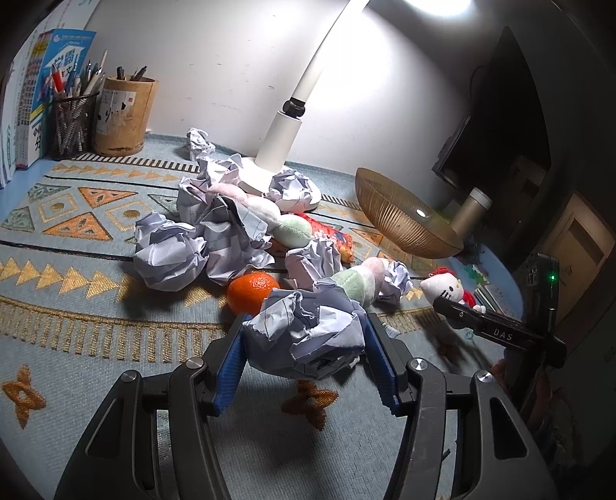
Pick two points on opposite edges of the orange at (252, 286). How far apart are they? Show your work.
True size ~ 3.6 cm
Opposite edges: (233, 311), (265, 272)
Size in pixels = sqrt((265 - 233)**2 + (311 - 272)**2) = 50 px
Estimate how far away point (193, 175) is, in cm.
29.8
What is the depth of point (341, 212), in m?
0.422
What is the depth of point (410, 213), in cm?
53.9
